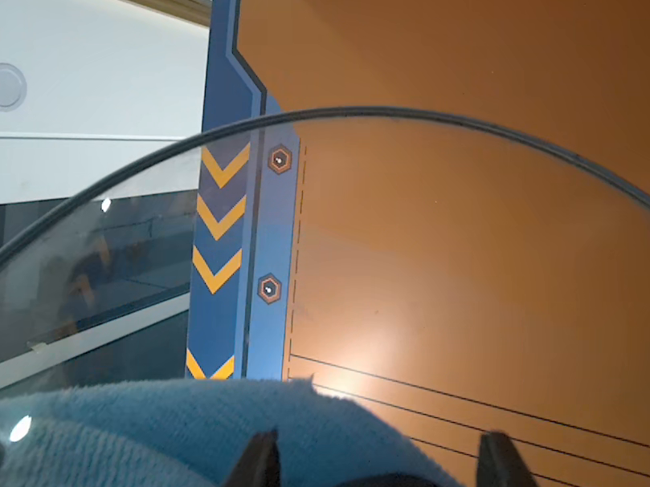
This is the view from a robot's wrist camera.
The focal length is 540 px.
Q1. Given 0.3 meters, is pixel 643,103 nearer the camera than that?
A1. no

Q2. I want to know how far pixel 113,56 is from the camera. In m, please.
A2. 2.033 meters

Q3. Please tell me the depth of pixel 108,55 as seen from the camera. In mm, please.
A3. 2014 millimeters

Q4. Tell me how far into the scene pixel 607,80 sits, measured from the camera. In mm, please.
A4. 639 millimeters

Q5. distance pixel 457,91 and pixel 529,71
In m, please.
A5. 0.100 meters

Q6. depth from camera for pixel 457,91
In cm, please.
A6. 72.2 centimeters

